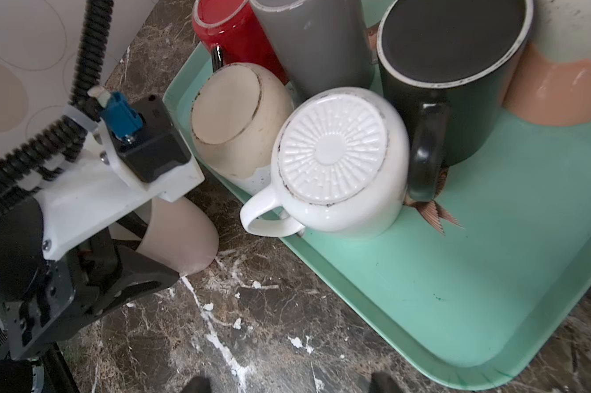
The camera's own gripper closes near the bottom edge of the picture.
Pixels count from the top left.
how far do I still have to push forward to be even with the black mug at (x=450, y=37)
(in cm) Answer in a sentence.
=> In the pointing direction, the distance still to close between the jaws and the black mug at (x=450, y=37) is 13.1 cm.
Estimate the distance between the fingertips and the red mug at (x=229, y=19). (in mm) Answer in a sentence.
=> The Euclidean distance from the gripper fingertips to the red mug at (x=229, y=19) is 280 mm.
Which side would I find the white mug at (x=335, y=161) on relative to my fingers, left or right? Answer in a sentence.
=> Compared with the jaws, the white mug at (x=335, y=161) is off to the right.
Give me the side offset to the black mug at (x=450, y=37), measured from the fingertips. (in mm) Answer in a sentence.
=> Taken left-right from the claw, the black mug at (x=450, y=37) is located 92 mm right.
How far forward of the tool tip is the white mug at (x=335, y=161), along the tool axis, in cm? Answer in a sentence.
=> The forward offset of the white mug at (x=335, y=161) from the gripper's fingertips along the approach axis is 12.0 cm.
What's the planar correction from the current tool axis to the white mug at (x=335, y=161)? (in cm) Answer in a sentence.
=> It's 3.0 cm right and 3.5 cm up in the gripper's frame.
